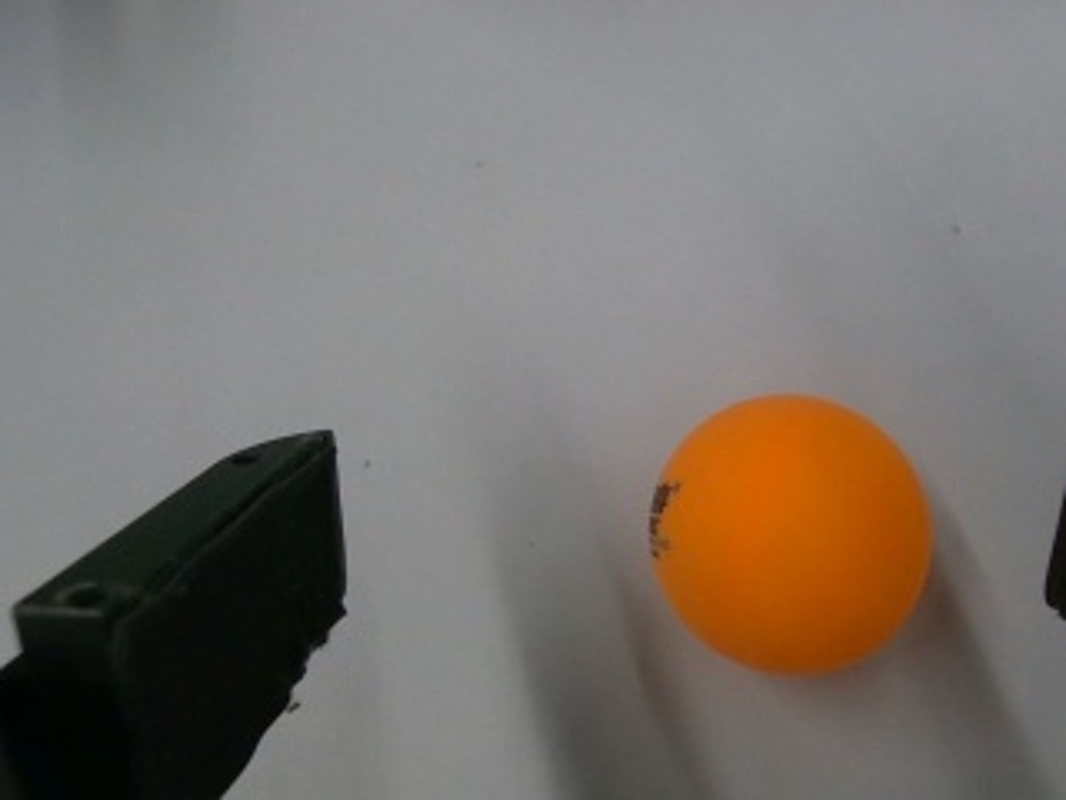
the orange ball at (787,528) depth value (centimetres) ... 8.8
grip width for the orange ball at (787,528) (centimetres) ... 3.7
